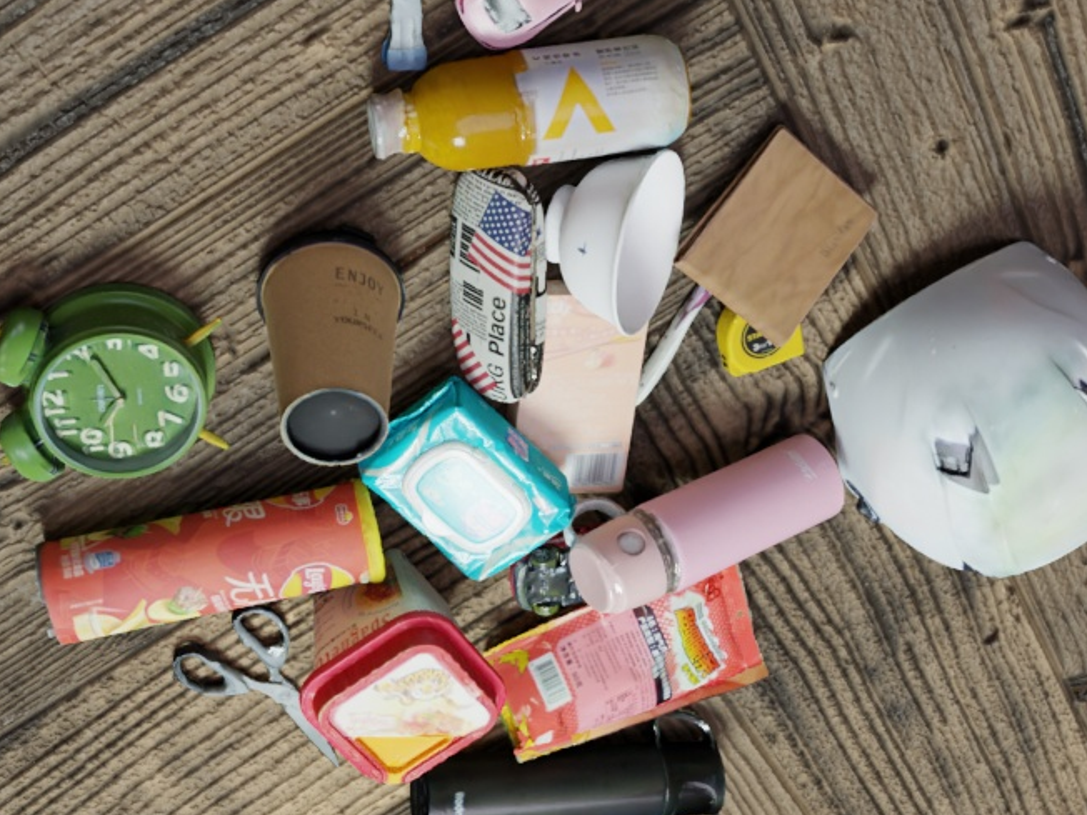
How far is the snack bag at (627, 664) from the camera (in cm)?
115.1
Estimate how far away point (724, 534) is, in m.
1.038
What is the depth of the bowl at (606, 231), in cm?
95.7
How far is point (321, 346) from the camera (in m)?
0.872
